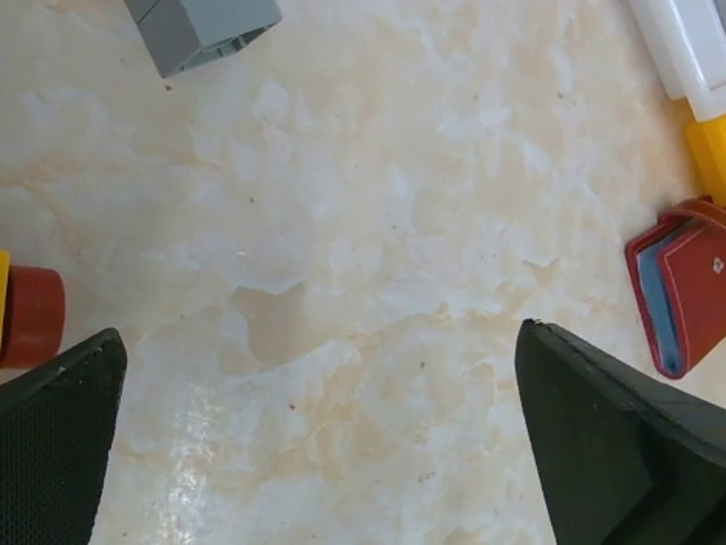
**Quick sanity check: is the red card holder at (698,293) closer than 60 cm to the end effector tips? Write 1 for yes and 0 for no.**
1

